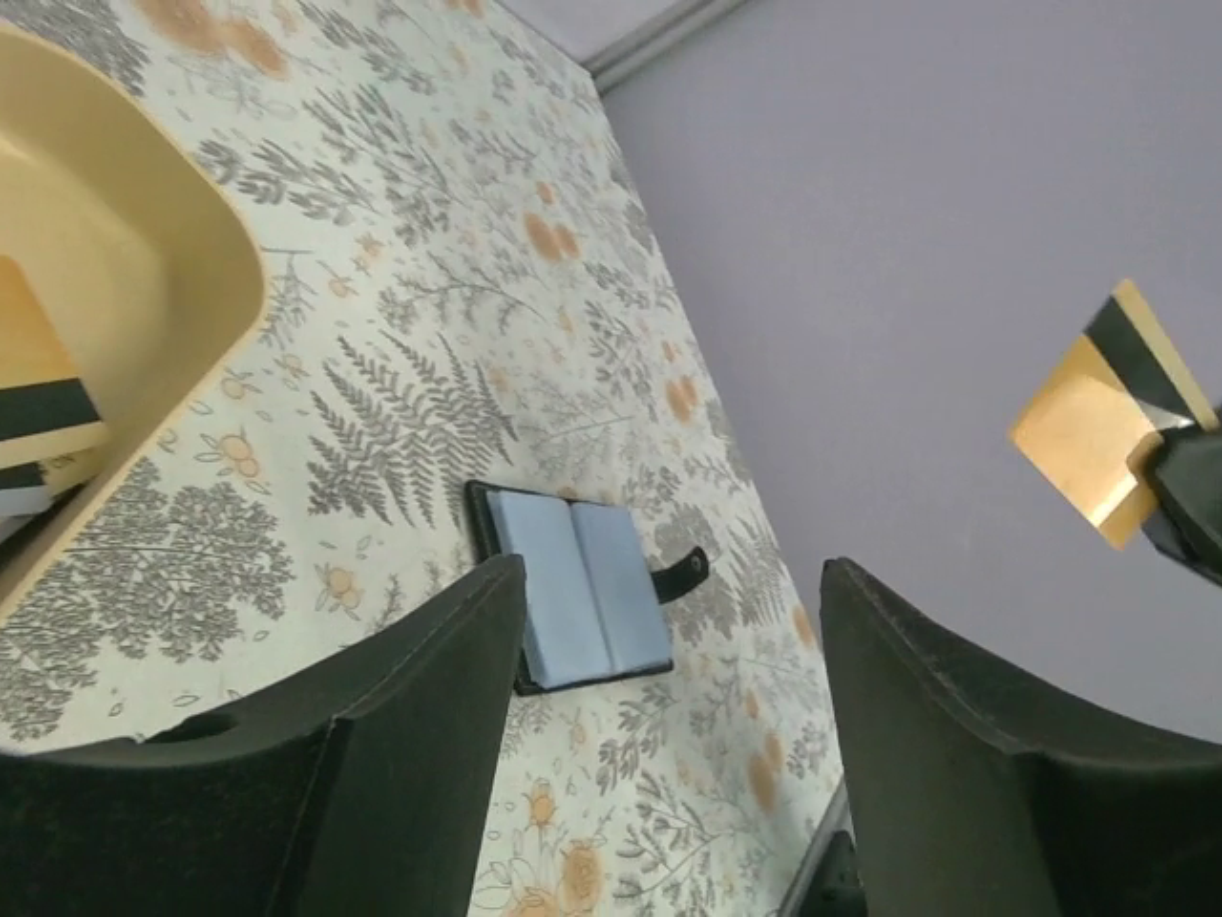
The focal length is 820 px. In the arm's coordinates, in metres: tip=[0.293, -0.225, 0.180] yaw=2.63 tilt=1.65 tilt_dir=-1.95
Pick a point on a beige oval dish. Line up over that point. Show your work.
Beige oval dish: pixel (31, 170)
Going straight down, the gripper lands at: (101, 804)
Gap right in the picture ≈ -0.118 m
Gap up in the picture ≈ 0.148 m
Picture right, in the arm's axes = (cos(yaw), sin(yaw)) = (cos(2.63), sin(2.63)) = (-0.872, 0.490)
Picture up, in the arm's axes = (-sin(yaw), cos(yaw)) = (-0.490, -0.872)
Move = gap right * picture right + gap up * picture up = -0.118 * (-0.872, 0.490) + 0.148 * (-0.490, -0.872) = (0.030, -0.187) m
Target = tip + move = (0.293, -0.225) + (0.030, -0.187) = (0.323, -0.412) m
Distance to move = sqrt(0.030^2 + (-0.187)^2) = 0.189 m
Lined up before moving (within 0.02 m)? 0.189 >= 0.02, so no
